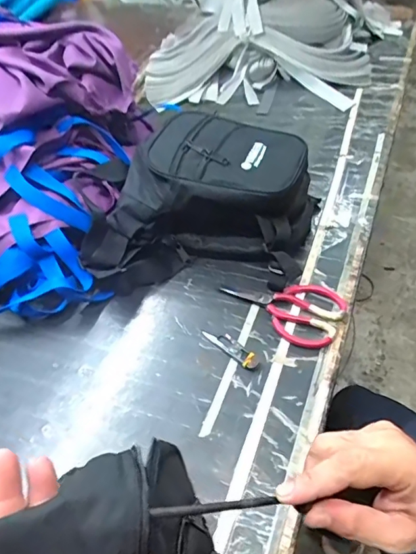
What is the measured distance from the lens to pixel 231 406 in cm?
56.5

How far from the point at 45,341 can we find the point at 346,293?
446mm

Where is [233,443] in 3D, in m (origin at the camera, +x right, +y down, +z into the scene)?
(0.030, 0.196, 0.531)

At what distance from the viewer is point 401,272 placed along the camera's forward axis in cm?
166.3

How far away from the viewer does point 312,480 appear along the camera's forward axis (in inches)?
11.35

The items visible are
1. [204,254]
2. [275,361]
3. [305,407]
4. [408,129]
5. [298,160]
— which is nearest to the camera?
[305,407]

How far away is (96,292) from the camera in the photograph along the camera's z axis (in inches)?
28.57

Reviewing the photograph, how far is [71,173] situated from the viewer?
76.3 centimetres

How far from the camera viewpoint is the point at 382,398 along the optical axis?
728mm

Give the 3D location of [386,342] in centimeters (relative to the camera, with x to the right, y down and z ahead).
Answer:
(58.0, 21.1, 146.6)

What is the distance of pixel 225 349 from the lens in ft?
2.043

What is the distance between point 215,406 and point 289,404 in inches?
3.58

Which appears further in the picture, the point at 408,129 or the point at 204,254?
the point at 408,129

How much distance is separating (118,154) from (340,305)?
46.6 cm

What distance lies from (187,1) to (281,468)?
5.062 feet

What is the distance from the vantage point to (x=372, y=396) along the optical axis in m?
0.734

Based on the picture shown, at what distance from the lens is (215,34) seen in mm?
1146

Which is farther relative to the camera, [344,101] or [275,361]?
[344,101]

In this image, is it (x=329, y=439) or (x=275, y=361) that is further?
(x=275, y=361)

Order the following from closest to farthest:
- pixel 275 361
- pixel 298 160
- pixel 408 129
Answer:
pixel 275 361 → pixel 298 160 → pixel 408 129

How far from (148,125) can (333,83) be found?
1.381 ft

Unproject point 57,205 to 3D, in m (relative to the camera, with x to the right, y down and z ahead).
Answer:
(-0.222, -0.104, 0.720)

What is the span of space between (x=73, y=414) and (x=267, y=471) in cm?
25.8
